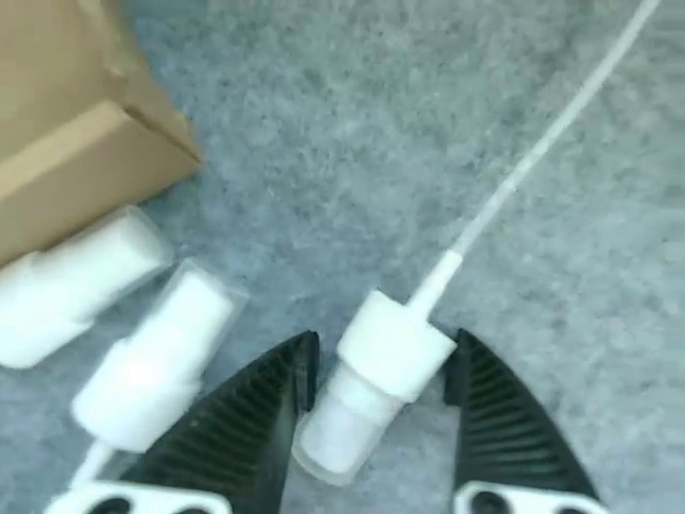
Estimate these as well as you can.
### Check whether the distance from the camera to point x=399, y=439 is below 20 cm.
Yep

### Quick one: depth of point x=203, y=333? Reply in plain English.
11.2 cm, roughly.

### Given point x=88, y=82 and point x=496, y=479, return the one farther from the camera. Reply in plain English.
The farther one is point x=88, y=82.

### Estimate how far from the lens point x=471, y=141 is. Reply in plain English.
It's about 12.3 cm away.

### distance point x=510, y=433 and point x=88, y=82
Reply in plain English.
It comes to 13.1 cm.

